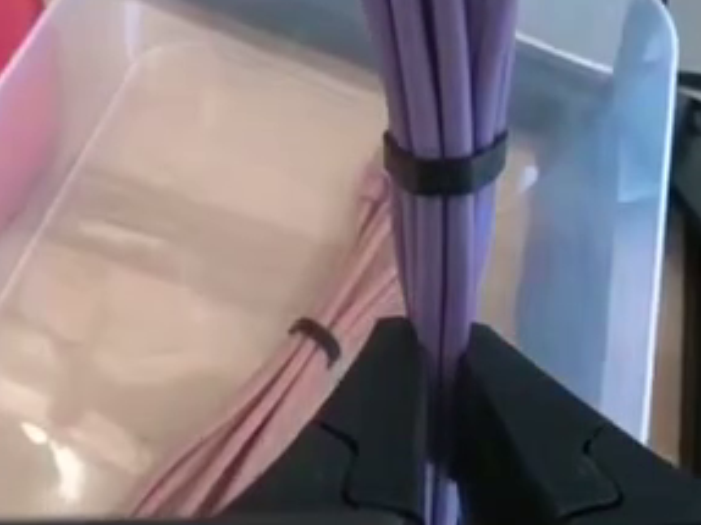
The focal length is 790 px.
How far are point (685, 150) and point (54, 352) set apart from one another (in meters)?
0.194

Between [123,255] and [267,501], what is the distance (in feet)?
0.504

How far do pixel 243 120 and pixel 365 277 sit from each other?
60mm

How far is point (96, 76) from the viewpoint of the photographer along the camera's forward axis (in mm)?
218

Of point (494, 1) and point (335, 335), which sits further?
point (335, 335)

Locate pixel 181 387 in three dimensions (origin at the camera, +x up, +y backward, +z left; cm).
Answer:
(-3.0, -19.5, 4.1)

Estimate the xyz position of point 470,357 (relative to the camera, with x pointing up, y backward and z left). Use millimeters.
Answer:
(-11, -93, -14)

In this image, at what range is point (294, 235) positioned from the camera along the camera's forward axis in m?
0.221

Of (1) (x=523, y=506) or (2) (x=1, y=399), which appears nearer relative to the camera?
(1) (x=523, y=506)

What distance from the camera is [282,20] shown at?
240mm

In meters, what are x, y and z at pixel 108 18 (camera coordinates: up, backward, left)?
(0.069, -0.220, 0.068)

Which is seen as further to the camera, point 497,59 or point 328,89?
point 328,89

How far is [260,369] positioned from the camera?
0.655 ft

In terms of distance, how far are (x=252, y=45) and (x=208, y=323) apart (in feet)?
0.303

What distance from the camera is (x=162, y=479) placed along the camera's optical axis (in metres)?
0.182

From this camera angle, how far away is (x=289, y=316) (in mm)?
211

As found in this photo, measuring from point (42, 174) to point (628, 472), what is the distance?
175mm

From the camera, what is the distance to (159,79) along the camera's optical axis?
231 millimetres

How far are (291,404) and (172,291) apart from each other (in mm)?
43

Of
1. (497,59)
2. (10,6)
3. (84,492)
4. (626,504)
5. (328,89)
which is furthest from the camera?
(328,89)

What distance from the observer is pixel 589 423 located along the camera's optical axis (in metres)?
0.076

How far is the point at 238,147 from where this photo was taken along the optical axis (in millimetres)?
228

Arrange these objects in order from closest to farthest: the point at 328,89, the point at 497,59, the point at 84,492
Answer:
the point at 497,59
the point at 84,492
the point at 328,89
